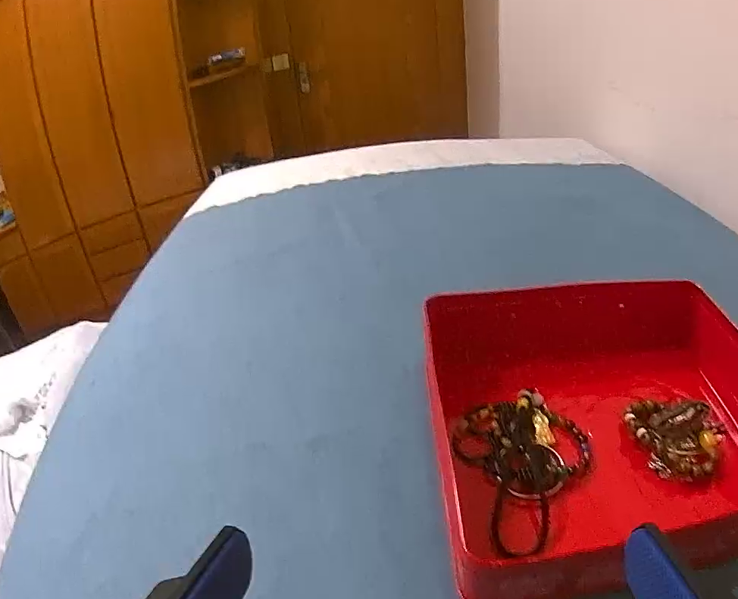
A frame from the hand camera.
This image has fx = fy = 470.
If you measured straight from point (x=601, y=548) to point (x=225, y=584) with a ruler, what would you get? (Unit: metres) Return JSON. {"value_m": 0.167}
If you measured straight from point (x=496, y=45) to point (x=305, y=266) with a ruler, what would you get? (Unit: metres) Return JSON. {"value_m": 1.774}
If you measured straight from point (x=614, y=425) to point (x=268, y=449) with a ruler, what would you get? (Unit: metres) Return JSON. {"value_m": 0.267}
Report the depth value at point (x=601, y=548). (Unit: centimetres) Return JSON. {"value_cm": 16.6}
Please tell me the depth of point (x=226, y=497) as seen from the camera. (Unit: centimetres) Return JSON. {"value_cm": 30.3}
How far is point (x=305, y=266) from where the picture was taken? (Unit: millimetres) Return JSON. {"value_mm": 590}
